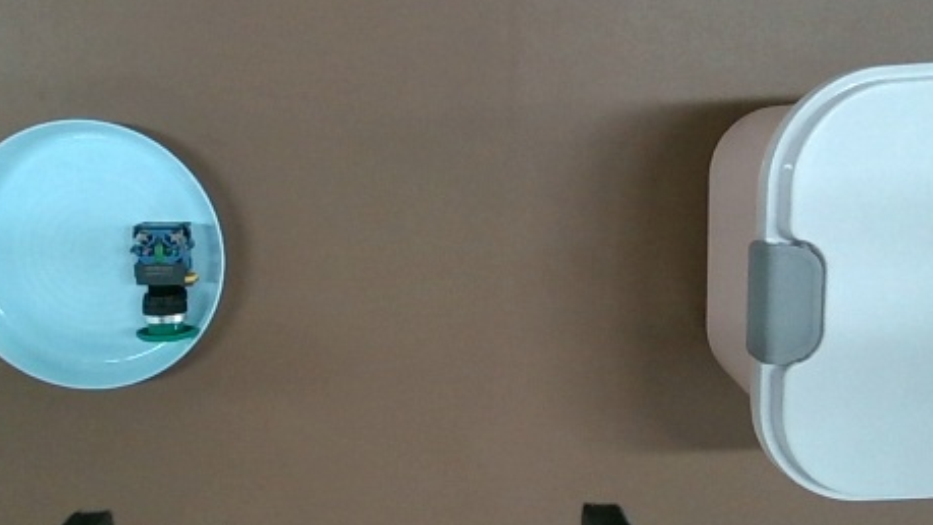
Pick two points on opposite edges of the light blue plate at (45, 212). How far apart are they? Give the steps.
Real span: about 18.2 cm
Edge pixels: (85, 121), (85, 387)
Span in pixels = 387 - 121 = 266 px
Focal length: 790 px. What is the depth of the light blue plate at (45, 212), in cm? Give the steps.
Depth = focal length * real span / span in pixels = 790 * 18.2 / 266 = 54.1 cm
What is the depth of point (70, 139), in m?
0.526
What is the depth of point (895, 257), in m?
0.403
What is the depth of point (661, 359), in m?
0.570
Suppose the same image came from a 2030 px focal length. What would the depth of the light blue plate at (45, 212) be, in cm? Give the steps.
Depth = focal length * real span / span in pixels = 2030 * 18.2 / 266 = 138.9 cm
